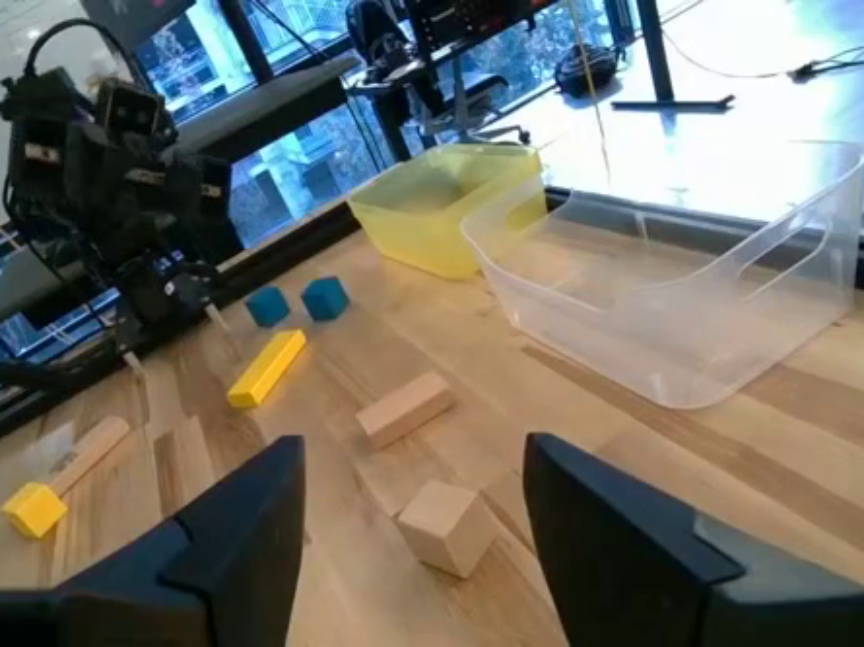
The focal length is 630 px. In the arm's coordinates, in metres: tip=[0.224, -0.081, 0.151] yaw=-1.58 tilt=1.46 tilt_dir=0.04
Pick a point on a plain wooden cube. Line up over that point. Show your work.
Plain wooden cube: pixel (443, 517)
Going straight down, the gripper lands: below the image
Error right in the image ≈ -0.030 m
Error up in the image ≈ 0.136 m
Image right, in the arm's axes = (cos(yaw), sin(yaw)) = (cos(-1.58), sin(-1.58)) = (-0.009, -1.000)
Image up, in the arm's axes = (-sin(yaw), cos(yaw)) = (1.000, -0.009)
Move = error right × image right + error up × image up = -0.030 × (-0.009, -1.000) + 0.136 × (1.000, -0.009) = (0.136, 0.029) m
Goal = tip + move = (0.224, -0.081) + (0.136, 0.029) = (0.360, -0.052) m
Distance to move = √(0.136² + 0.029²) = 0.139 m
Lined up to begin with (within 0.02 m)? 0.139 ≥ 0.02, so no
